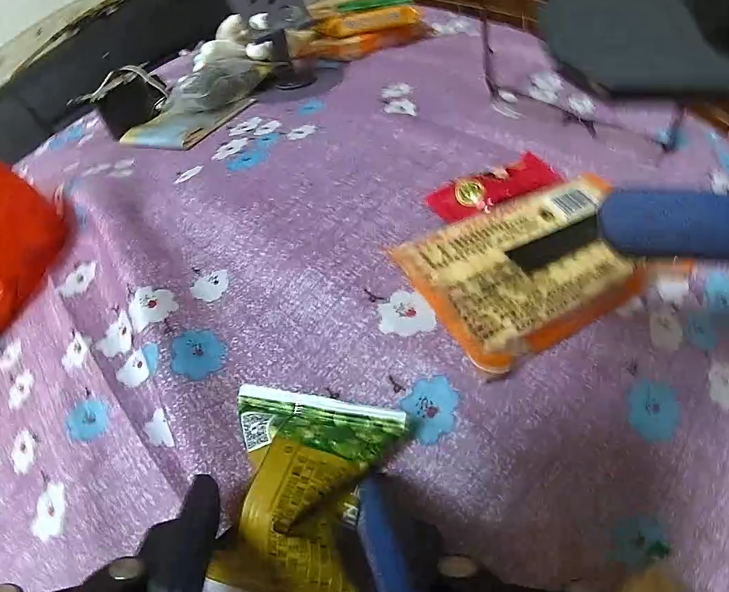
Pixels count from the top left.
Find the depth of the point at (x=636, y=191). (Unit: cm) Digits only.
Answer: 9.2
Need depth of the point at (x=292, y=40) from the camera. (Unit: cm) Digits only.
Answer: 34.5
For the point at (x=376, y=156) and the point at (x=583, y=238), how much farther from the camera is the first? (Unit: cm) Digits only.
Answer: 8.3
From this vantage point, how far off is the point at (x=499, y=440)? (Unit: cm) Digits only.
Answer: 12.9
